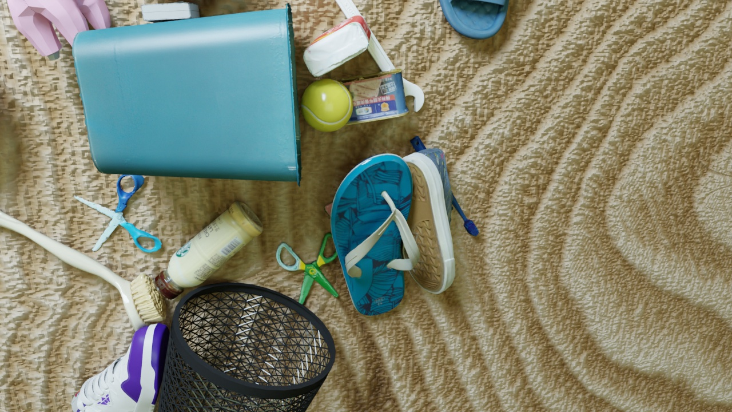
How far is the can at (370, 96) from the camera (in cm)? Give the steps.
Edges: (347, 122), (408, 111)
Actual size across the line of sight: about 8.2 cm
Apparent size = sqrt((408 - 347)^2 + (122 - 111)^2) = 62 px
Focal length: about 520 px
Distance = focal length * actual size / apparent size = 520 * 8.2 / 62 = 68.8 cm
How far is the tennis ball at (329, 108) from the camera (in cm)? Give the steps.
Edges: (326, 78), (326, 131)
Actual size across the line of sight: about 6.7 cm
Apparent size = 131 - 78 = 53 px
Distance = focal length * actual size / apparent size = 520 * 6.7 / 53 = 65.7 cm
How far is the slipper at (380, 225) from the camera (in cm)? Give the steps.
Edges: (367, 159), (381, 314)
Actual size across the line of sight: about 21.8 cm
Apparent size = sqrt((381 - 367)^2 + (314 - 159)^2) = 156 px
Distance = focal length * actual size / apparent size = 520 * 21.8 / 156 = 72.7 cm
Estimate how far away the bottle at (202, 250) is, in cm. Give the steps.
Edges: (160, 292), (253, 212)
Actual size across the line of sight: about 17.0 cm
Apparent size = sqrt((253 - 160)^2 + (292 - 212)^2) = 123 px
Distance = focal length * actual size / apparent size = 520 * 17.0 / 123 = 71.9 cm
